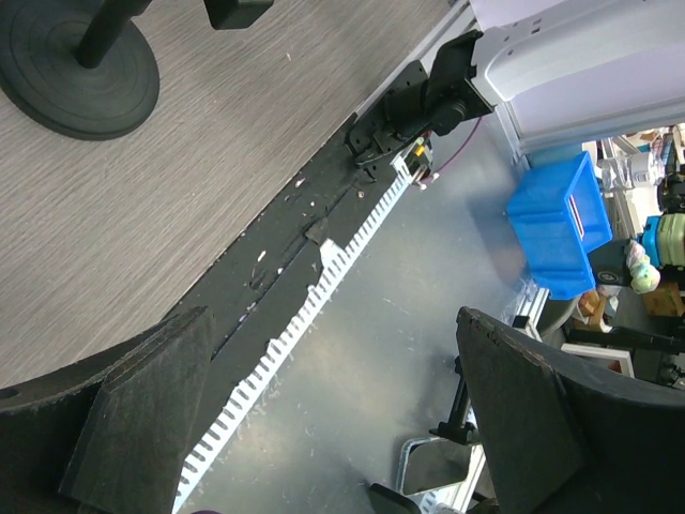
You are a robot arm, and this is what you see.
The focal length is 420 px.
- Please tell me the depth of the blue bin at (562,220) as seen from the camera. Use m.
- ~0.712 m
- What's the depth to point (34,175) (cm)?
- ~30.3 cm
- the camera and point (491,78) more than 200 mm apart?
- yes
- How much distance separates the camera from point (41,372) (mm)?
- ~304 mm
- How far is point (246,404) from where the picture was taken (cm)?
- ~41.5 cm
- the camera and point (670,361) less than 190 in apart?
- yes
